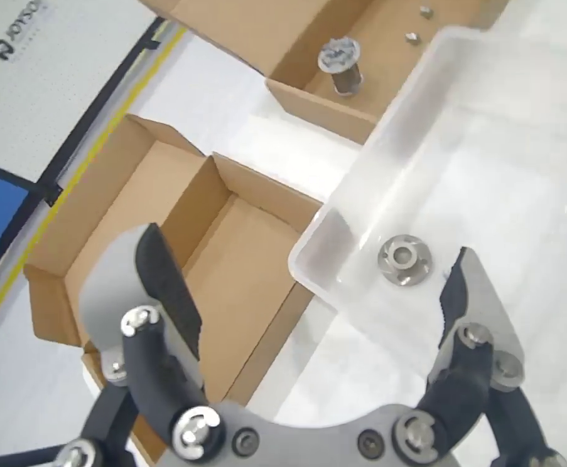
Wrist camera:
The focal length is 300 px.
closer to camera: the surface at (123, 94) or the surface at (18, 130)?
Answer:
Pretty sure it's the surface at (18, 130).
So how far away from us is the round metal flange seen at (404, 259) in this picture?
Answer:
I'd say 30.9 cm.
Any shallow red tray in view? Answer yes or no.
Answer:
no
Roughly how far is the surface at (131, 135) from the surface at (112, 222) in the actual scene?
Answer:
Just about 15.8 cm.
